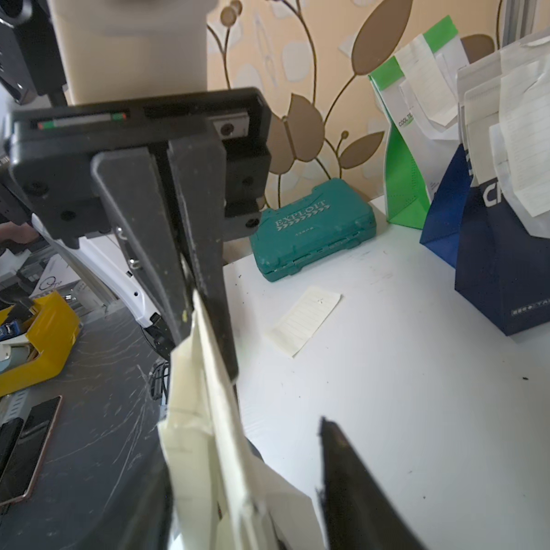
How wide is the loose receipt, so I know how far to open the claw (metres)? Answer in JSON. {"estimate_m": 0.061}
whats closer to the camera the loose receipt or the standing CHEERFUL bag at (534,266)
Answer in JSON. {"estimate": "standing CHEERFUL bag"}
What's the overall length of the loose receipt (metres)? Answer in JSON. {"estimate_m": 0.132}
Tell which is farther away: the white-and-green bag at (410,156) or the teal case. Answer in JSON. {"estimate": "teal case"}
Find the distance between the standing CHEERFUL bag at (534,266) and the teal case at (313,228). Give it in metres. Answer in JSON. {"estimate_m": 0.332}
